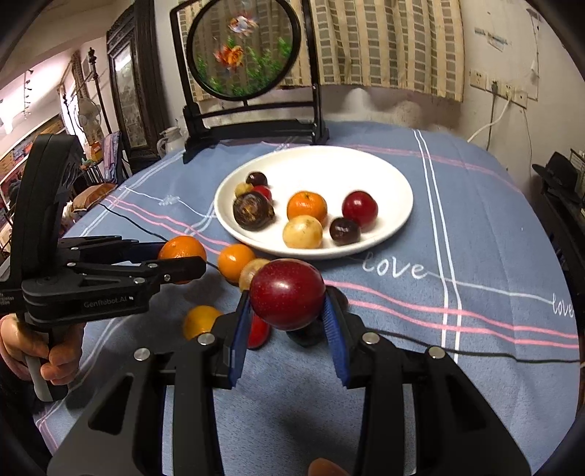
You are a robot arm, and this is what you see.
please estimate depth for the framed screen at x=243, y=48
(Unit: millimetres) 348 mm
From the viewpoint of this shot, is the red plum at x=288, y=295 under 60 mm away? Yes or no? no
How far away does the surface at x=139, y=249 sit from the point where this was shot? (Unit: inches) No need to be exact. 7 in
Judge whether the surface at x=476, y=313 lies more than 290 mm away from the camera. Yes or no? no
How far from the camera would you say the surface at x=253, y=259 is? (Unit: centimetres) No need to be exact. 21 cm
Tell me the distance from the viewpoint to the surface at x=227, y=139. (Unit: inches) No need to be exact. 21 in
